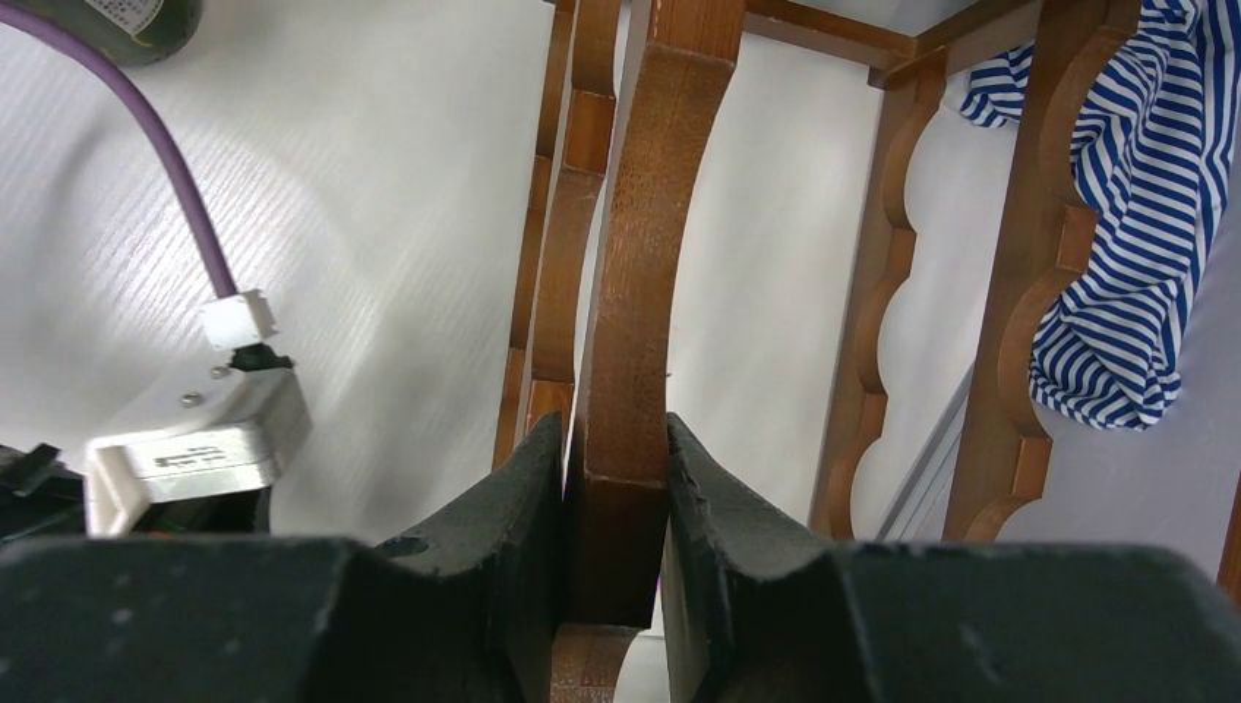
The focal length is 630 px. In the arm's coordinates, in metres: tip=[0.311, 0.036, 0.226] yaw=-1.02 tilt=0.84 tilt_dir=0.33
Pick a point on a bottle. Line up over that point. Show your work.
Bottle: pixel (139, 30)
Going straight down, the gripper lands at: (564, 388)
Error right in the image ≈ -0.169 m
Error up in the image ≈ 0.149 m
Image right, in the arm's axes = (cos(yaw), sin(yaw)) = (cos(-1.02), sin(-1.02)) = (0.523, -0.852)
Image up, in the arm's axes = (-sin(yaw), cos(yaw)) = (0.852, 0.523)
Move = error right × image right + error up × image up = -0.169 × (0.523, -0.852) + 0.149 × (0.852, 0.523) = (0.039, 0.222) m
Goal = tip + move = (0.311, 0.036) + (0.039, 0.222) = (0.350, 0.258) m
Length of the move = √(0.039² + 0.222²) = 0.225 m
Lined up before moving (within 0.02 m)? 0.225 ≥ 0.02, so no
